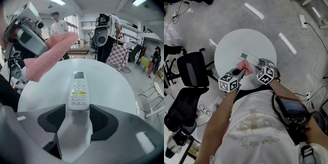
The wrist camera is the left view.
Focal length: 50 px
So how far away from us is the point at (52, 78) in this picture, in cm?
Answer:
20.8cm.
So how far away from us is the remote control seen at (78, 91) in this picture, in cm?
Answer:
13.0cm.
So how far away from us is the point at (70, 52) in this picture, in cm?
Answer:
278.8cm.
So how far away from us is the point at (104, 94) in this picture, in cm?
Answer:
14.8cm.
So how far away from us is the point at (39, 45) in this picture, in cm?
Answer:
6.9cm.
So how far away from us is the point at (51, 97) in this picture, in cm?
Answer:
14.0cm.
